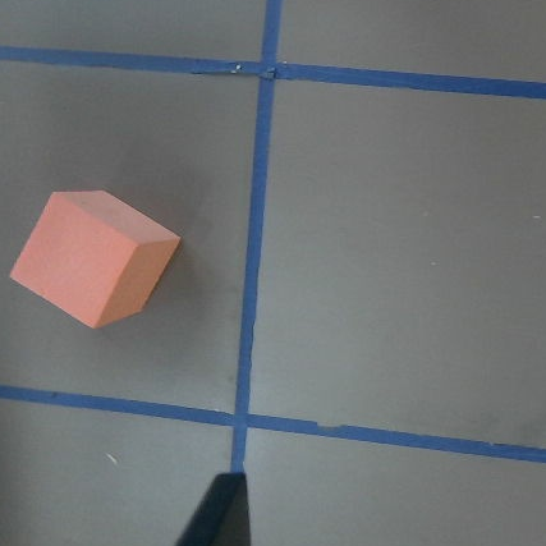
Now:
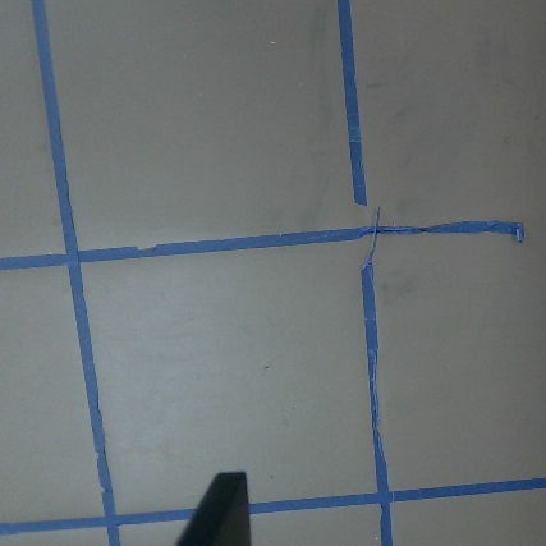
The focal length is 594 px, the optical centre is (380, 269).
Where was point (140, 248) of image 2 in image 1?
[320, 425]
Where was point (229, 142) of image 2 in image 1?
[454, 325]
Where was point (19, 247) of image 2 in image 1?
[182, 396]
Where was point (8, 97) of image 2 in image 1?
[204, 226]
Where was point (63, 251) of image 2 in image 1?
[231, 410]
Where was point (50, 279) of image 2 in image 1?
[209, 439]
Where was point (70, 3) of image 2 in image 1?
[300, 130]
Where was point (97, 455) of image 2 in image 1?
out of view
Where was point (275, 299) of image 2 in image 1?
[468, 516]
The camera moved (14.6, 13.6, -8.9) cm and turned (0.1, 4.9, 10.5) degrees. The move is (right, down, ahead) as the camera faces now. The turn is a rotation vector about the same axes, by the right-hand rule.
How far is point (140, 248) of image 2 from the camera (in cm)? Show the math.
In image 1: (320, 425)
Lens distortion: small
Without the rotation = (320, 425) rotated by (-0.1, -4.9, -10.5) degrees = (298, 441)
Disparity in y = 441 - 248 = 193 px
Pixels from centre = 441 - 269 = 172 px
Depth = (focal length * move down - pixels from centre * move ahead) / disparity = (594 * 13.6 - 172 * (-8.9)) / 193 = (8078.4 - (-1530.8)) / 193 = 9609.2 / 193 = 49.8 cm
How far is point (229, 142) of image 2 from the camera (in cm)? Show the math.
In image 1: (454, 325)
Lens distortion: small
Without the rotation = (454, 325) rotated by (-0.1, -4.9, -10.5) degrees = (412, 316)
Disparity in x = 412 - 229 = 183 px
Pixels from centre = 412 - 380 = 32 px
Depth = (focal length * move right - pixels from centre * move ahead) / disparity = (594 * 14.6 - 32 * (-8.9)) / 183 = (8672.4 - (-284.8)) / 183 = 8957.2 / 183 = 48.9 cm
